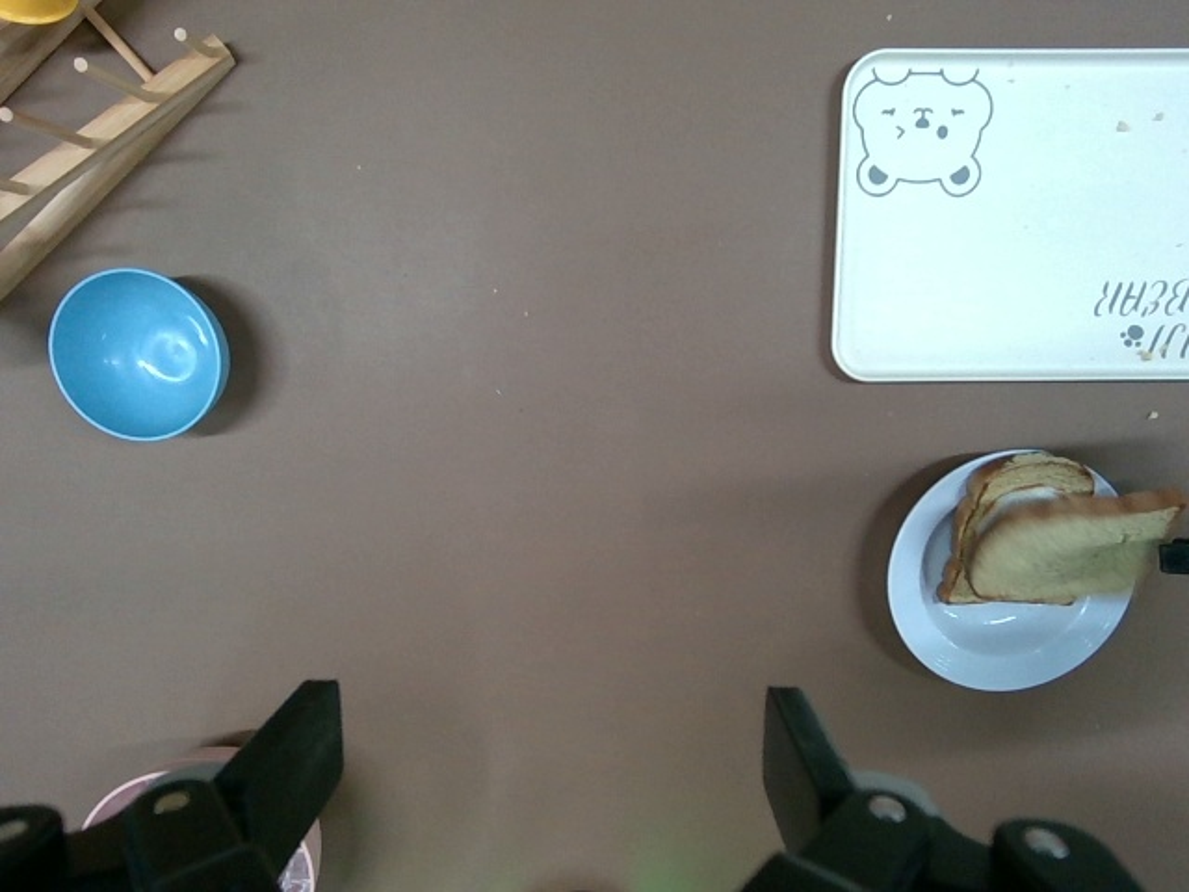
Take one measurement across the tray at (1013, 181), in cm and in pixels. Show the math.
True size ≈ 26.8 cm
Edges: (1010, 51), (1010, 378)
Apparent size = 378 - 51 = 327 px
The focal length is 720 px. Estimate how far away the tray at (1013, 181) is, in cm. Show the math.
Distance from the camera = focal length · true size / apparent size = 720 · 26.8 / 327 = 59.0 cm
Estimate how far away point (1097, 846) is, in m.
0.097
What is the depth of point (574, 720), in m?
0.676
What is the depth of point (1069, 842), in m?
0.094
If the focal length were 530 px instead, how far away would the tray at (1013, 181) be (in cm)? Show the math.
Distance from the camera = focal length · true size / apparent size = 530 · 26.8 / 327 = 43.4 cm
